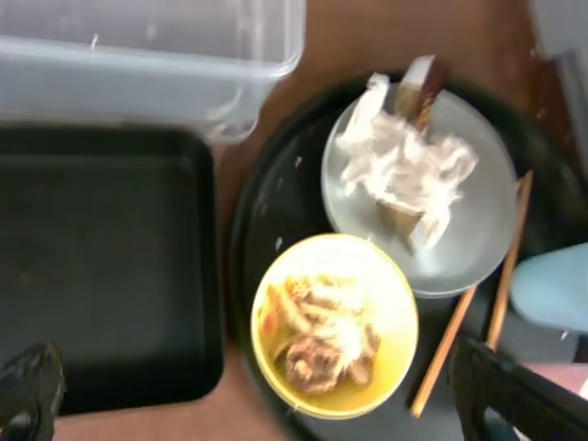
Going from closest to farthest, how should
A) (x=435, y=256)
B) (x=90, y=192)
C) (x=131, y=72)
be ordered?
(x=131, y=72) < (x=90, y=192) < (x=435, y=256)

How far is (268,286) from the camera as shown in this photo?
0.28 meters

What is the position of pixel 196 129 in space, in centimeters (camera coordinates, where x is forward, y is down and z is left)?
(31.8, -7.4, 8.0)

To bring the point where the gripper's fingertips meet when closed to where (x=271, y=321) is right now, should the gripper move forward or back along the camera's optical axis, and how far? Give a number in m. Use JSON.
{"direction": "forward", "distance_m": 0.194}

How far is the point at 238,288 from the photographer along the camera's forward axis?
0.30 m

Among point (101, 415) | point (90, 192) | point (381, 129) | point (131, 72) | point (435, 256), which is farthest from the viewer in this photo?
point (435, 256)

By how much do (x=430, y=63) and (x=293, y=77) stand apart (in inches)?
4.54

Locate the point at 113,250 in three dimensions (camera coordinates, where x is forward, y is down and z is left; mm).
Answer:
(282, 22, 133)

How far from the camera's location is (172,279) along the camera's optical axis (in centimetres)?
29.1

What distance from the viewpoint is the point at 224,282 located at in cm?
29.8

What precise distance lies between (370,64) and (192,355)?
30.7 centimetres

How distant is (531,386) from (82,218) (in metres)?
0.29

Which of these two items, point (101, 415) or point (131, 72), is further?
point (101, 415)

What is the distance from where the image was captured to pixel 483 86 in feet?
1.39

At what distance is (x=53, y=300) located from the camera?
0.862ft

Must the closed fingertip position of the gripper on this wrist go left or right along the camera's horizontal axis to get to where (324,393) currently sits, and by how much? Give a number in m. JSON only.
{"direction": "right", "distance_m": 0.030}

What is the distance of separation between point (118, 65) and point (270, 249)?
17.0cm

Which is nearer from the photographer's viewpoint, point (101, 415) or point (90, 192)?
point (101, 415)

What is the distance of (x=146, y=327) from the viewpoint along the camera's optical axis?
27.8cm

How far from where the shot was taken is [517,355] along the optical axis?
36.7 cm

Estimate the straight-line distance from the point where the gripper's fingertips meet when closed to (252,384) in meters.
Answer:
0.21

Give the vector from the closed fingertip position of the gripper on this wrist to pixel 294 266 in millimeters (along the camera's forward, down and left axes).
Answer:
(202, 0, -9)

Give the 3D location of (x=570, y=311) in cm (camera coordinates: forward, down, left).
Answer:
(31.2, 6.8, -20.5)

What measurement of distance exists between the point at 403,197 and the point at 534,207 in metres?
0.17

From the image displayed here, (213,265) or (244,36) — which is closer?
(213,265)

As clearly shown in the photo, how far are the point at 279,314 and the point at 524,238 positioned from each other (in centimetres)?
25.4

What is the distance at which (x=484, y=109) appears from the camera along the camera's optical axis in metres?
0.40
